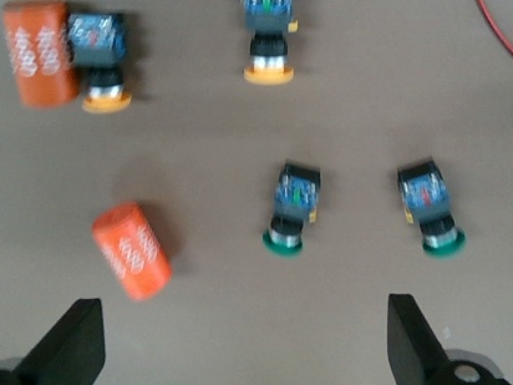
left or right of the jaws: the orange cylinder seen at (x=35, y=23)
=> left
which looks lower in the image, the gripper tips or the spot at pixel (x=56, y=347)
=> the spot at pixel (x=56, y=347)
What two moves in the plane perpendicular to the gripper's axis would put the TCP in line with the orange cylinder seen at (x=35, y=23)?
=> left by 175 mm, up by 122 mm
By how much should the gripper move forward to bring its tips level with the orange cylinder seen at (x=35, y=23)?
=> roughly 211 mm
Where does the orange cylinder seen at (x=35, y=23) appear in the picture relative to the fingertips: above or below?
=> above
